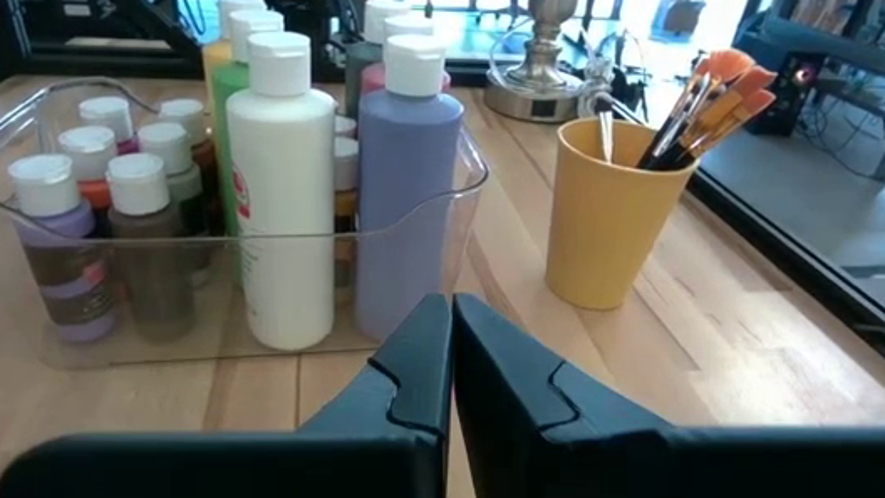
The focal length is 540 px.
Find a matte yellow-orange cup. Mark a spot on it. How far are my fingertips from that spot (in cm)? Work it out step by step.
Where the fingertips would meet: pixel (463, 319), depth ≈ 10.9 cm
Matte yellow-orange cup: pixel (615, 198), depth ≈ 30.1 cm
Forward = object depth - fingertip depth = 30.1 - 10.9 = 19.2 cm
Right of the fingertips ≈ 10.4 cm
Down from the fingertips ≈ -3.4 cm
Distance = √(forward² + right² + down²) = √(19.2² + 10.4² + (-3.4)²) = 22.1 cm
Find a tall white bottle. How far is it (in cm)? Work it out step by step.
Pixel: (280, 114)
Edges: (235, 191), (332, 191)
Size in the image = 332 - 235 = 97 px
Actual size ≈ 4.5 cm
Distance = focal length · actual size / size in the image = 540 · 4.5 / 97 = 25.1 cm
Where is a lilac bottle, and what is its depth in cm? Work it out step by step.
Pixel: (409, 114)
Edges: (361, 186), (451, 187)
Size in the image = √((451 - 361)² + (187 - 186)²) = 90 px
Actual size ≈ 4.4 cm
Distance = focal length · actual size / size in the image = 540 · 4.4 / 90 = 26.4 cm
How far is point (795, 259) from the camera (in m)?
0.403
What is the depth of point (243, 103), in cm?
23.2
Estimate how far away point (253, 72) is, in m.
0.229
